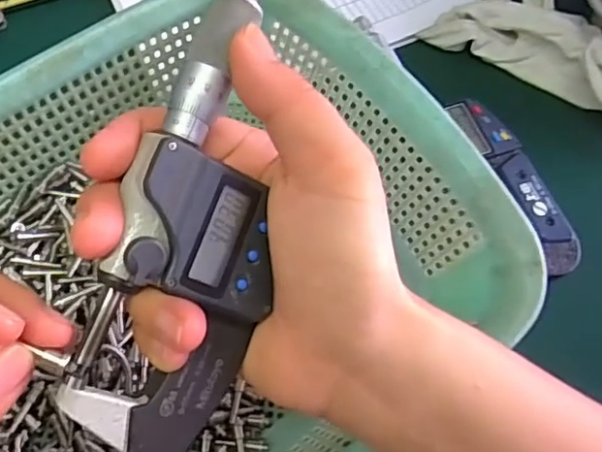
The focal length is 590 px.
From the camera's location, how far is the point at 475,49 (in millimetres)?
377

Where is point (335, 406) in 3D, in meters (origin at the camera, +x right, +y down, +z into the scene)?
(0.011, 0.056, 0.188)

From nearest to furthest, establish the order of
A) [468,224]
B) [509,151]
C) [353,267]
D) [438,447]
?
1. [353,267]
2. [438,447]
3. [468,224]
4. [509,151]

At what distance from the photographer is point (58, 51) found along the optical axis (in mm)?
262

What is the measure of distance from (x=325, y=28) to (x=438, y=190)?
0.092 m

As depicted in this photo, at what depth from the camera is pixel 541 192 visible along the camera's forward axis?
1.108ft

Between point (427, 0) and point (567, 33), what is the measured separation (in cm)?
8.7

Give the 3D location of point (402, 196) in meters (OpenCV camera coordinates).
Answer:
(0.051, -0.015, 0.305)

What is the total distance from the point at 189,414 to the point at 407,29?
290 millimetres

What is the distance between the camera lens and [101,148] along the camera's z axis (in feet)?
0.550

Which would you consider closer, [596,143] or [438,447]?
[438,447]

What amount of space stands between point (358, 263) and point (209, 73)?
73 mm

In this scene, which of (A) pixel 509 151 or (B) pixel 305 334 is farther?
(A) pixel 509 151

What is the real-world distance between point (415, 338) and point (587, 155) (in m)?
0.250

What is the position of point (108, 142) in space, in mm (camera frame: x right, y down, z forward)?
(-56, -24, 169)

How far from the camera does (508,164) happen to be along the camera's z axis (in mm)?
346

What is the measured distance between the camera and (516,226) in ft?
0.849

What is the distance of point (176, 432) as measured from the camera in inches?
7.33

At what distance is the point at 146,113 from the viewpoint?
0.594 ft

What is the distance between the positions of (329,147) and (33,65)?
167 millimetres

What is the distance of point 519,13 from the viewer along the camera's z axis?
1.195 feet

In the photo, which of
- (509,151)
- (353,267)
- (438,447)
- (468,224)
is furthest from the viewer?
(509,151)
